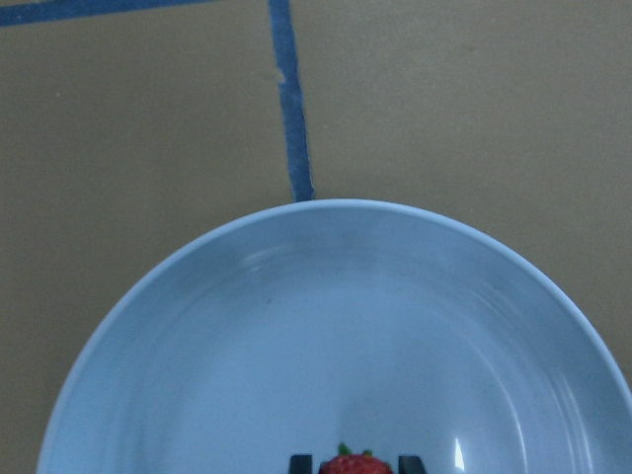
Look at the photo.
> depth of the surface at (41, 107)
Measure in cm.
19.2 cm
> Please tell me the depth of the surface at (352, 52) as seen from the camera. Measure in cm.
19.6 cm
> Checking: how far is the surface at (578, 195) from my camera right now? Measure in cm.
18.8 cm
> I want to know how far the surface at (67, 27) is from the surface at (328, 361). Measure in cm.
18.0 cm
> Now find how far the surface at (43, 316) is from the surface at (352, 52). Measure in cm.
16.6 cm
